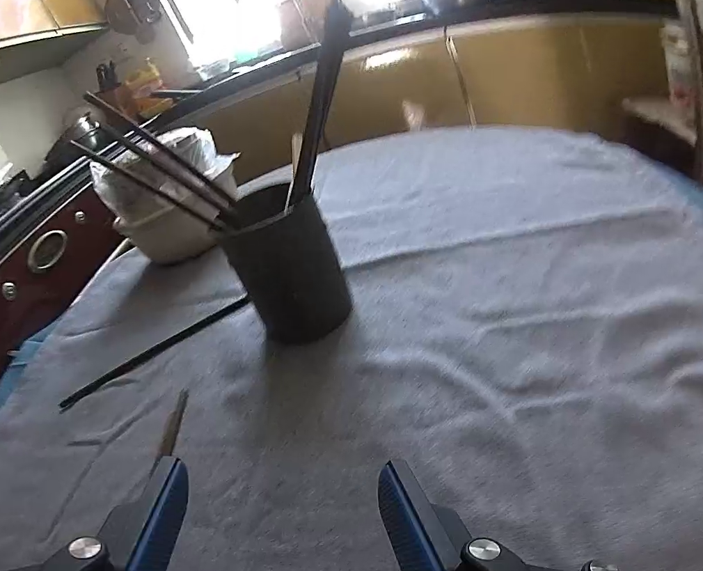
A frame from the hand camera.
[request] Please compare the point at (77, 375) and the point at (72, 42) and say which is nearer to the camera. Answer in a sentence.
[reply] It's the point at (77, 375).
[request] Please compare the point at (476, 329) and the point at (293, 9) and say which is nearer to the camera. Answer in a sentence.
[reply] It's the point at (476, 329).
[request] Please compare the point at (363, 560) and the point at (277, 312) and say which is nearer to the camera. Answer in a sentence.
[reply] It's the point at (363, 560).
[request] Report the depth value at the point at (302, 157). Tell me briefly.
[reply] 27 cm.
[request] What is the direct line distance between the point at (77, 375) and the point at (302, 157)? Tell me briefly.
[reply] About 34 cm.
[request] dist the point at (72, 42) to the point at (476, 329)? Tell me briefly.
[reply] Somewhere around 179 cm.
[request] Say how far the point at (363, 560) is from the point at (277, 312). Tell me briefly.
[reply] Somewhere around 19 cm.
